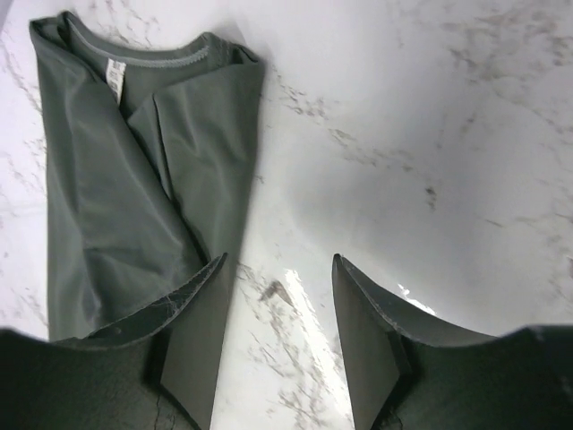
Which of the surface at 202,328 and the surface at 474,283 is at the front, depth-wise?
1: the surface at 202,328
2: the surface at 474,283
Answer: 1
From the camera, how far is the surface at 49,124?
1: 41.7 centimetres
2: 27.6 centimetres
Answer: 2
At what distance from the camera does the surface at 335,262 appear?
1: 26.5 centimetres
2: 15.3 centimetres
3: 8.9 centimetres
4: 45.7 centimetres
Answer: 2
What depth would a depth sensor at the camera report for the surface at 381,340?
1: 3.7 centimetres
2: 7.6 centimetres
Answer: 2
